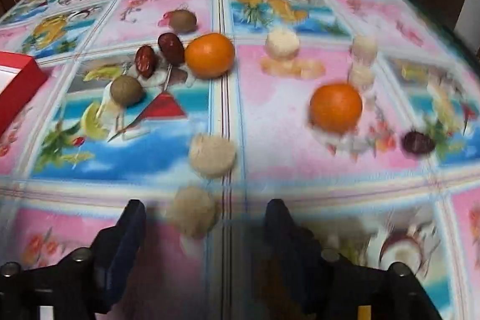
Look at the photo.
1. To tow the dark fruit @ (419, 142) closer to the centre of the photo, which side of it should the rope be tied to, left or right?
left
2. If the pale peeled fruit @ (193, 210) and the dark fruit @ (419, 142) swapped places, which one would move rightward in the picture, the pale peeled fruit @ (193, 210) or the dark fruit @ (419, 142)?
the pale peeled fruit
